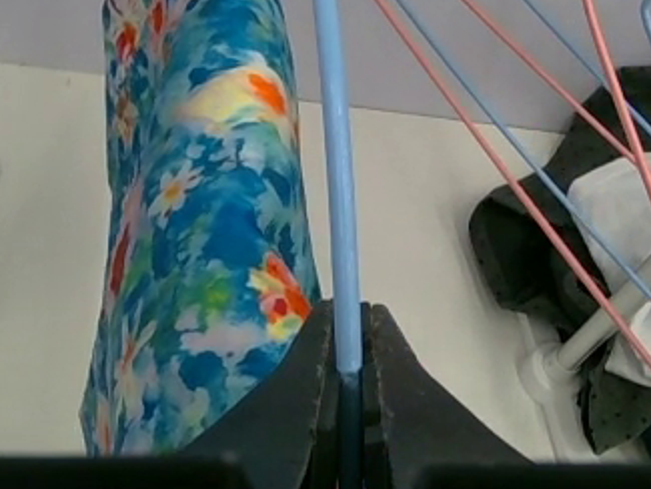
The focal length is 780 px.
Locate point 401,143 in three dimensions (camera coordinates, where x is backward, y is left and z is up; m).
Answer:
(-0.877, -0.086, 0.115)

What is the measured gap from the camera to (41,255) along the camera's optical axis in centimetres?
69.8

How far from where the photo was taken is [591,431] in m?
0.664

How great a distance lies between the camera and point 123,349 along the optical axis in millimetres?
220

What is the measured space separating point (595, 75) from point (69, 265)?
23.24 inches

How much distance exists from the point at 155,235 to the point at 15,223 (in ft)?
1.758

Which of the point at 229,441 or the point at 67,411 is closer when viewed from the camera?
the point at 229,441

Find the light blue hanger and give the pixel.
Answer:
[335, 121]

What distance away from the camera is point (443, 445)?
0.261 ft

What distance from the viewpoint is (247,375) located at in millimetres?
187

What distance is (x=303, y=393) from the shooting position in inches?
3.77

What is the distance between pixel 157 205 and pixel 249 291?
48 mm

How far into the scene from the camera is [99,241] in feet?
2.361

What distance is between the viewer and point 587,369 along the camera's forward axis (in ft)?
2.345

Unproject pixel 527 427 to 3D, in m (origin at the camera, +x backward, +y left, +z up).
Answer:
(-0.716, -0.186, -0.168)

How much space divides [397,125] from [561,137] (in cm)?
21.7

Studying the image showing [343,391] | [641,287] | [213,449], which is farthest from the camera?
[641,287]
